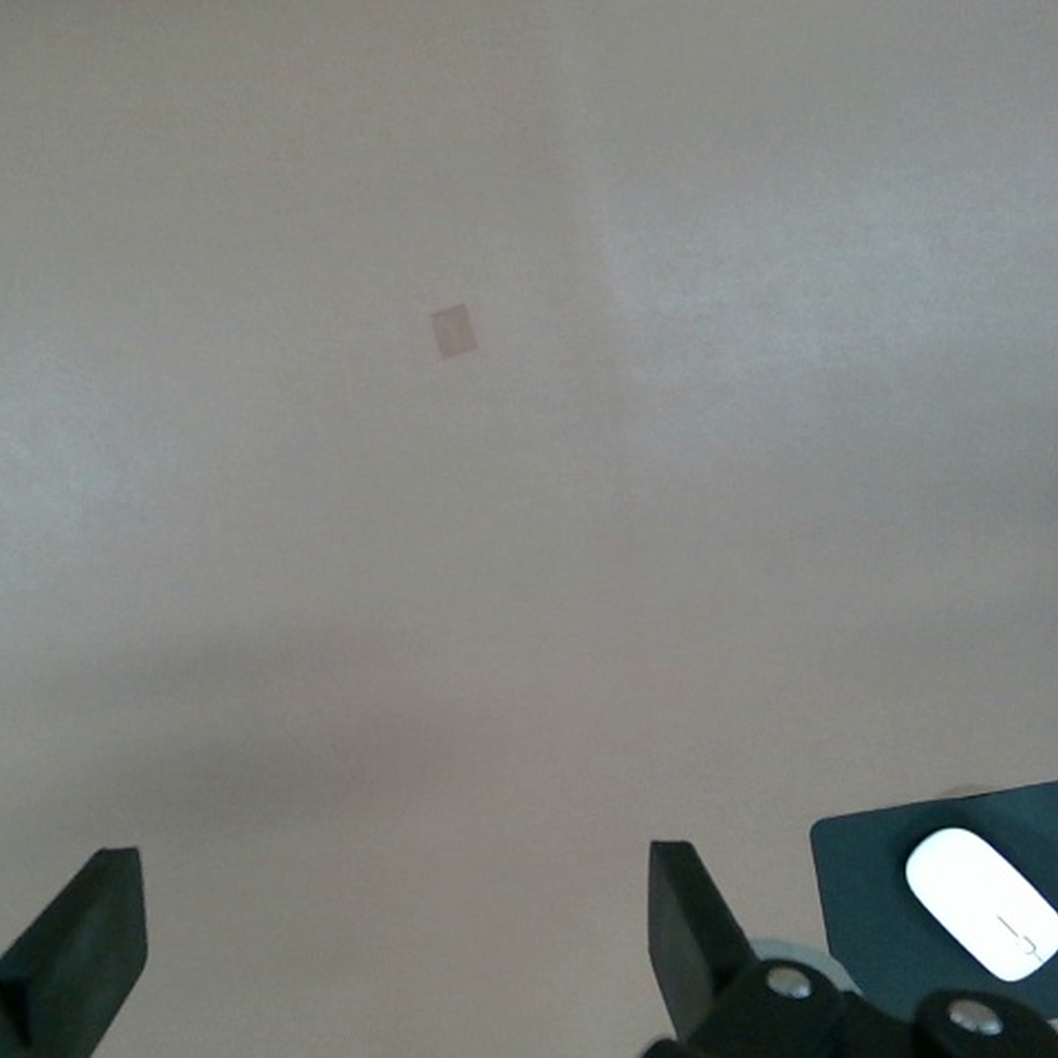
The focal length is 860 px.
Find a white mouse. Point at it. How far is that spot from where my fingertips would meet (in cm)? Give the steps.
Where the fingertips would meet: pixel (400, 861), depth ≈ 16.4 cm
White mouse: pixel (984, 902), depth ≈ 53.6 cm
Forward = object depth - fingertip depth = 53.6 - 16.4 = 37.2 cm
Right of the fingertips ≈ 34.6 cm
Down from the fingertips ≈ 16.8 cm
Distance = √(forward² + right² + down²) = √(37.2² + 34.6² + 16.8²) = 53.5 cm
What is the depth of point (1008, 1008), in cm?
9.6
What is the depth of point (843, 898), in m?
0.558
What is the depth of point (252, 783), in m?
0.571
